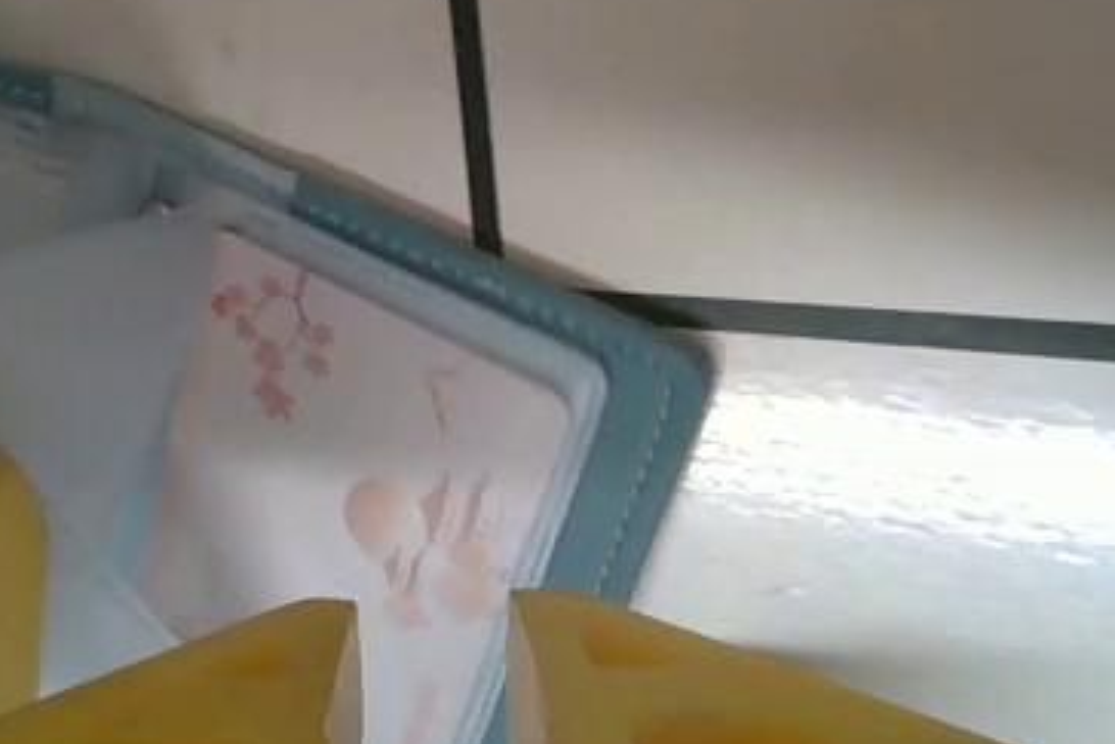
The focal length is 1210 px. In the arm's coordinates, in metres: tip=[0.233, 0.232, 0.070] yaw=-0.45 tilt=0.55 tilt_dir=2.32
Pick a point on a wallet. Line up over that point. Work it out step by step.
Wallet: at (268, 396)
Going straight down, the gripper lands at: (675, 388)
Offset right in the image ≈ -0.054 m
Offset up in the image ≈ -0.010 m
Image right, in the arm's axes = (cos(yaw), sin(yaw)) = (cos(-0.45), sin(-0.45)) = (0.900, -0.435)
Image up, in the arm's axes = (-sin(yaw), cos(yaw)) = (0.435, 0.900)
Move = offset right × image right + offset up × image up = -0.054 × (0.900, -0.435) + (-0.010) × (0.435, 0.900) = (-0.053, 0.014) m
Target = tip + move = (0.233, 0.232) + (-0.053, 0.014) = (0.180, 0.246) m
Distance to move = √((-0.053)² + 0.014²) = 0.055 m
Already lined up (within 0.02 m)? 0.055 ≥ 0.02, so no
